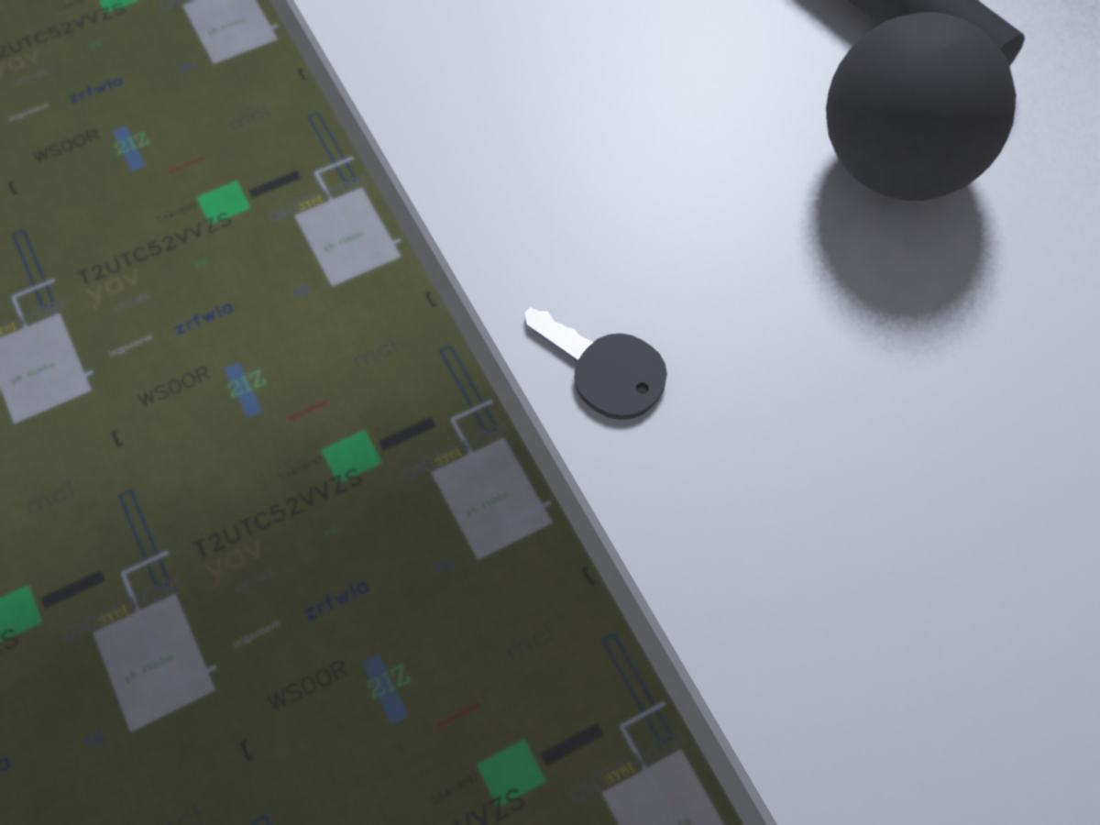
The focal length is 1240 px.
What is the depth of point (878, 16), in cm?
42.7
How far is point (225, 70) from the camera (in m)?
1.538
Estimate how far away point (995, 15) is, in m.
0.410
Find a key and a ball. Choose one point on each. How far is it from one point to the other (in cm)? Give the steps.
Key: pixel (607, 368), depth ~ 37.4 cm
Ball: pixel (920, 106), depth ~ 36.0 cm
Gap in the image plane ~ 11.7 cm
Depth gap = 37.4 - 36.0 = 1.4 cm
Total distance = sqrt(gap in the image plane**2 + depth gap**2) = sqrt(11.7**2 + 1.4**2) = 11.8 cm
